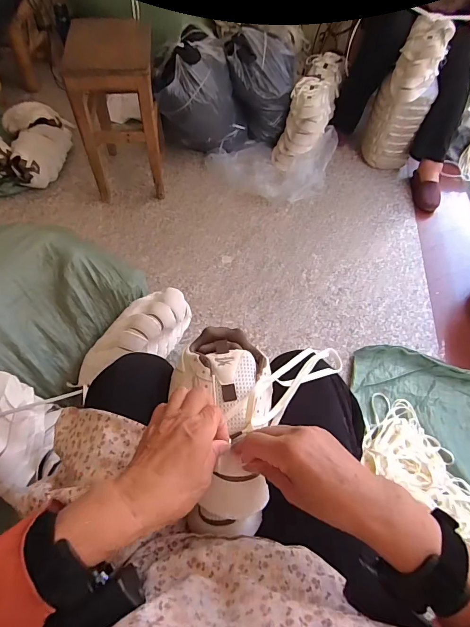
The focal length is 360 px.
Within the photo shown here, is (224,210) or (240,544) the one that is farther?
(224,210)

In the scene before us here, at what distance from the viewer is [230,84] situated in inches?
50.03

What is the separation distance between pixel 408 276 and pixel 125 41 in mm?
1035

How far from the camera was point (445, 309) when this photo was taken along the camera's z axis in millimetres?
1162

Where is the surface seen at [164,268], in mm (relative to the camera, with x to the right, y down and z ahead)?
(-213, -137, 1094)

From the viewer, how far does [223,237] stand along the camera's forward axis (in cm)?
119.3

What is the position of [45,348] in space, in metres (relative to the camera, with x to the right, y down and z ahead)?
(-0.425, 0.078, 0.806)

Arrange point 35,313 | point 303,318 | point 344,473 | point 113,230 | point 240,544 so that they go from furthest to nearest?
point 113,230, point 303,318, point 35,313, point 240,544, point 344,473

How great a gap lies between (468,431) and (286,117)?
121.4cm

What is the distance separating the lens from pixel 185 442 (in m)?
0.31

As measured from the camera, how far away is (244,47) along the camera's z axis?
1269 millimetres

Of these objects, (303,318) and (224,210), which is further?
(224,210)

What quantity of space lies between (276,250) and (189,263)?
0.29 meters

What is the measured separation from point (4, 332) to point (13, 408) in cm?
17.8

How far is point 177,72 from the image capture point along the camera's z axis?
114.2 cm

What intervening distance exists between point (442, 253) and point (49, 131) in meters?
1.46

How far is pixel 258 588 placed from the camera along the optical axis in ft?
0.94

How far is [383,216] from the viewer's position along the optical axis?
1302 mm

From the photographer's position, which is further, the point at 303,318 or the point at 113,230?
the point at 113,230

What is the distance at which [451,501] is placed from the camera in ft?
2.46

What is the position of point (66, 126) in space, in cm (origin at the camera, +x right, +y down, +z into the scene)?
(-62.2, -69.2, 133.0)

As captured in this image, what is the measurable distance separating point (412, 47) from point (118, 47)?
89.7cm

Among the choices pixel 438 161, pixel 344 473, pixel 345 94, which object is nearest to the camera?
pixel 344 473
